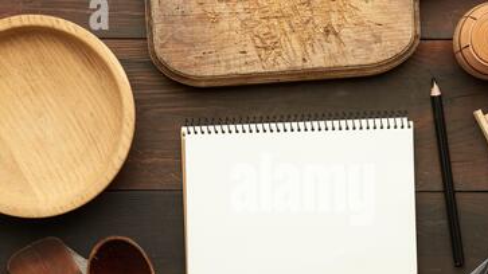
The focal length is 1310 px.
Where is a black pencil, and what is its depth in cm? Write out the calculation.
Position in the image: (446, 175)
Endpoints: (433, 78), (459, 266)
Size in the image = √((459 - 433)² + (266 - 78)²) = 190 px
Actual size ≈ 17.4 cm
Distance = focal length · actual size / size in the image = 1310 · 17.4 / 190 = 120.0 cm
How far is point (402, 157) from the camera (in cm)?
120.4
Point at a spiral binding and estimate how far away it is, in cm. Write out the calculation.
Position in the image: (296, 124)
Endpoints: (183, 129), (409, 121)
Size in the image = √((409 - 183)² + (129 - 121)²) = 226 px
Actual size ≈ 20.7 cm
Distance = focal length · actual size / size in the image = 1310 · 20.7 / 226 = 120.0 cm
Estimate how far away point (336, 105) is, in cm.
121.4
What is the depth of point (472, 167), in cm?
121.3
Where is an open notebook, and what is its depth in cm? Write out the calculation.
Position in the image: (300, 202)
Endpoints: (184, 204), (413, 199)
Size in the image = √((413 - 184)² + (204 - 199)²) = 229 px
Actual size ≈ 20.9 cm
Distance = focal length · actual size / size in the image = 1310 · 20.9 / 229 = 119.6 cm
